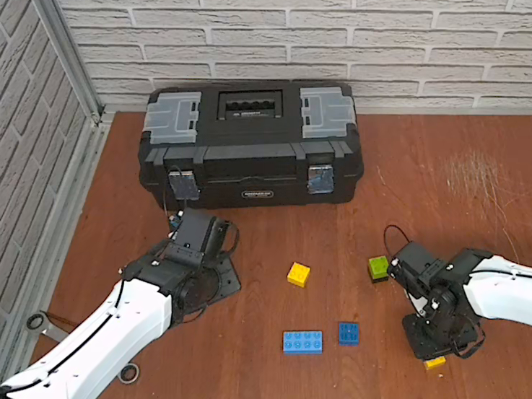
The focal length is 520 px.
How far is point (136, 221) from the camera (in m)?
1.04
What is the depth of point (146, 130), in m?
0.95
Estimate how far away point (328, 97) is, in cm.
100.5
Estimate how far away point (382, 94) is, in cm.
123.7
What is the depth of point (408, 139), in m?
1.19
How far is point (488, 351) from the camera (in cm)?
88.0
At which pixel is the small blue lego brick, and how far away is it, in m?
(349, 333), 0.882 m
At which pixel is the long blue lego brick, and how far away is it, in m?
(296, 343), 0.872 m
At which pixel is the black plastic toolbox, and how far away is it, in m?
(246, 145), 0.934 m
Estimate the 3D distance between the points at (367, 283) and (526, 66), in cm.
62.1
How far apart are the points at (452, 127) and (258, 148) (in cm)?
50.7
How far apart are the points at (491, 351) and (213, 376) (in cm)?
46.5
